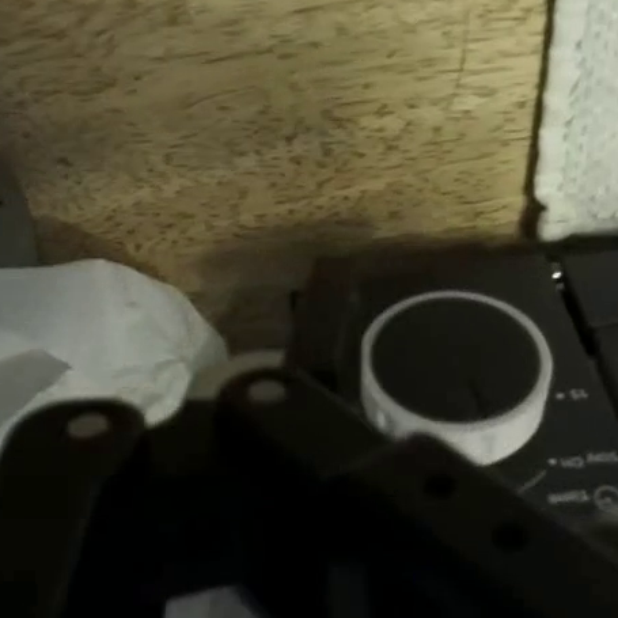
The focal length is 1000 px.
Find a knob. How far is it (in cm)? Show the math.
Position in the image: (452, 352)
Endpoints: (363, 341), (545, 399)
Apparent size = √((545 − 363)² + (399 − 341)²) = 191 px
Physical size ≈ 4.2 cm
Depth = focal length × physical size ÷ apparent size = 1000 × 4.2 ÷ 191 = 22.0 cm
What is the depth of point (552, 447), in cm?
22.1
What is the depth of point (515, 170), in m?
0.283
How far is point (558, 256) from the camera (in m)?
0.272
